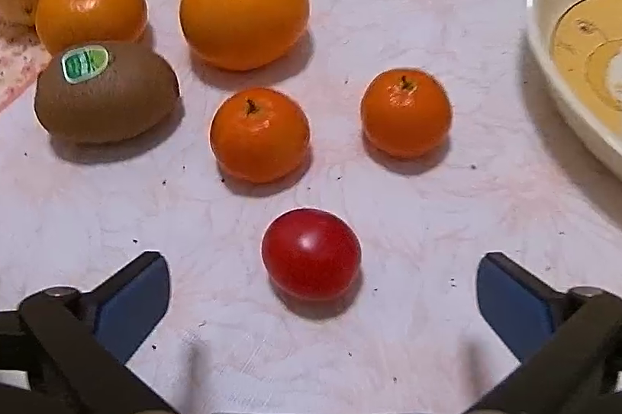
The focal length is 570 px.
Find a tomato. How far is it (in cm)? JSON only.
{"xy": [312, 254], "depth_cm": 18.5}
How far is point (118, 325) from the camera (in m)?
0.105
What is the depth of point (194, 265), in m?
0.207
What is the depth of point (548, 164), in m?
0.231
